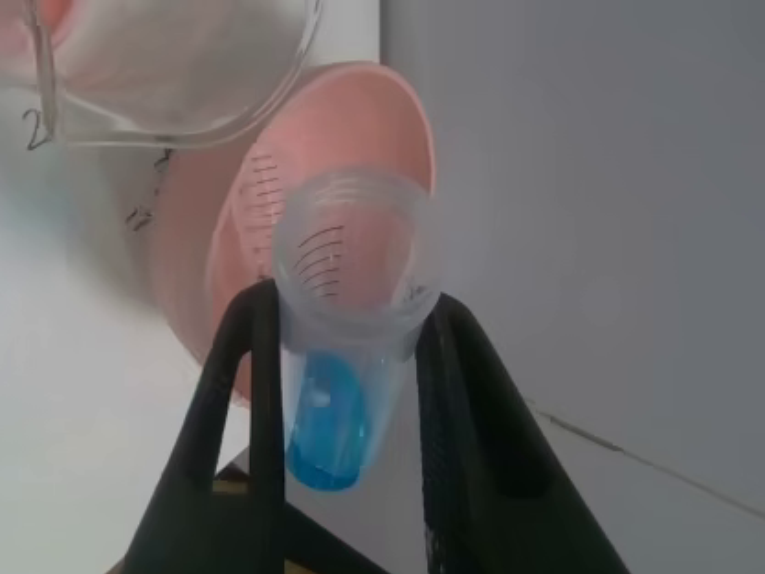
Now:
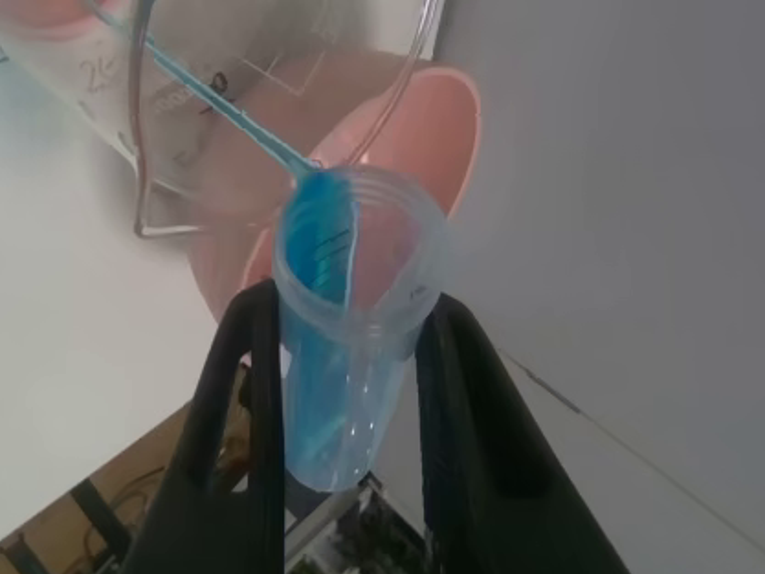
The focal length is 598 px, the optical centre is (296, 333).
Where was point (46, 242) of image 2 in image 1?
[8, 295]
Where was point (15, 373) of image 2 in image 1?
out of view
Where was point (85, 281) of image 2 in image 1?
[55, 342]
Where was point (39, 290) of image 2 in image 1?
[4, 351]
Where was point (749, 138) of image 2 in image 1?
[695, 102]
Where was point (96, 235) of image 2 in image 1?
[61, 289]
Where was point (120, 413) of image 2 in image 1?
[112, 510]
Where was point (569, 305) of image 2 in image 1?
[572, 327]
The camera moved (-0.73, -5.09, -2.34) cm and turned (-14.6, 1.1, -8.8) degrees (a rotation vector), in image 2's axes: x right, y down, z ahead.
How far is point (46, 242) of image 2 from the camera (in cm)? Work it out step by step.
Match in image 1: (8, 295)
Lens distortion: small
With the camera's turn undone = (8, 295) rotated by (14.6, -1.1, 8.8) degrees = (-2, 86)
Shift in y = 86 - 242 = -156 px
Pixels from centre = 86 - 333 = -247 px
Depth = (focal length * move down - pixels from centre * move ahead) / shift = (598 * (-5.09) - (-247) * (-2.34)) / (-156) = (-3043.82 - 577.98) / (-156) = -3621.8 / (-156) = 23.2 cm
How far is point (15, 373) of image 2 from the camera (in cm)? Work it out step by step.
Match in image 1: out of view, so can't triangulate
Depth ~ 26.5 cm
